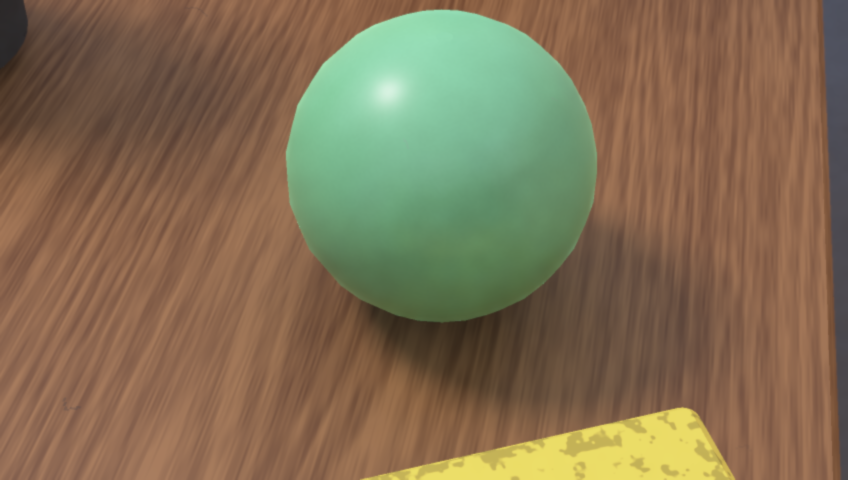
viewer distance to pixel x=349, y=25 (meters): 0.404
nearest to cam (pixel x=412, y=323|the ball seen at x=441, y=165): ball seen at x=441, y=165
true distance pixel x=349, y=25 to pixel x=470, y=365 (meters): 0.136
distance from camera to pixel x=470, y=365 (meters): 0.306
point-to-point distance pixel x=570, y=131–the ball seen at x=441, y=165 (meters): 0.030
estimated depth of pixel x=293, y=59 (meters): 0.391
spatial distance pixel x=614, y=428 to pixel x=293, y=59 (meters): 0.171
